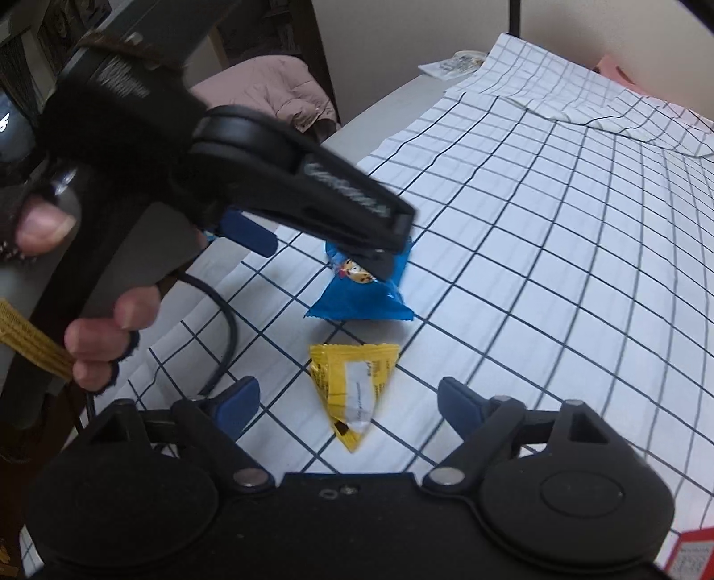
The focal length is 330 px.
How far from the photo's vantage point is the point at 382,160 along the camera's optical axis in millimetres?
352

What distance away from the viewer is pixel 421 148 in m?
0.35

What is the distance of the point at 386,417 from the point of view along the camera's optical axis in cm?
19.7

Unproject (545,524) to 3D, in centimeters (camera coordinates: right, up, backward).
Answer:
(3.2, -3.6, -3.9)

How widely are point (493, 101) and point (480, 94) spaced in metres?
0.03

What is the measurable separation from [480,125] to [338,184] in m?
0.38

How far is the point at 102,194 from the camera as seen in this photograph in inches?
3.52

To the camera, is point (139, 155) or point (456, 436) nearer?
point (139, 155)

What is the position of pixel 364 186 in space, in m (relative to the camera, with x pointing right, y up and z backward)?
(0.005, 0.041, -0.110)

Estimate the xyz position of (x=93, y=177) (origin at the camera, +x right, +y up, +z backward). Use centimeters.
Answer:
(-9.1, 4.5, -8.5)

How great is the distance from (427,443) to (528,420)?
0.11 meters

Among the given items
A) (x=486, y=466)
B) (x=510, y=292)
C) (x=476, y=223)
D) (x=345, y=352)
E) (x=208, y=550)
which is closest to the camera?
(x=208, y=550)

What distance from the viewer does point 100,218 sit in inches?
3.62

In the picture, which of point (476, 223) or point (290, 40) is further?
point (290, 40)

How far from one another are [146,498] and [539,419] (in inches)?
3.89

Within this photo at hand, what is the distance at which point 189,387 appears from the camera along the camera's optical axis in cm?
23.0

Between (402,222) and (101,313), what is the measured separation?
0.413 ft

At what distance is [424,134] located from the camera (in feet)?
1.23

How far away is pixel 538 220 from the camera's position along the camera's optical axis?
0.27 meters

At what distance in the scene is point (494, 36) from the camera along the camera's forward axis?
58.0 cm

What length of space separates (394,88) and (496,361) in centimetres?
99.5

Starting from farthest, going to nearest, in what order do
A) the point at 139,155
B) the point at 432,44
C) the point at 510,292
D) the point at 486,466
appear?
1. the point at 432,44
2. the point at 510,292
3. the point at 139,155
4. the point at 486,466
